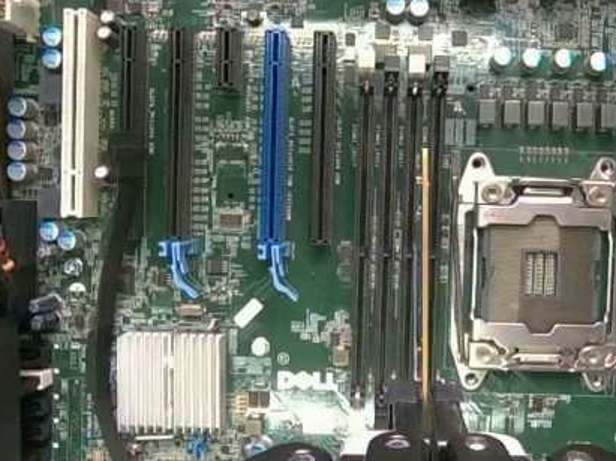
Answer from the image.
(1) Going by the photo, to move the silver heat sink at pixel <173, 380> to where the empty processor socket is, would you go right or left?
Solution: right
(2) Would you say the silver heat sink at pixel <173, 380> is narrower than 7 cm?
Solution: yes
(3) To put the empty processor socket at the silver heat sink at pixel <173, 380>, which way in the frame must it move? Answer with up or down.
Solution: down
